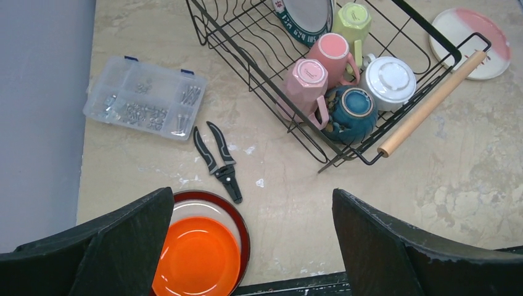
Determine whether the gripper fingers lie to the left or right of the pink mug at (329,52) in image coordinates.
left

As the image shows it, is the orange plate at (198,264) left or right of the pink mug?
left

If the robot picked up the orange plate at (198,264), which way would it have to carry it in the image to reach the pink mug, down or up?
up

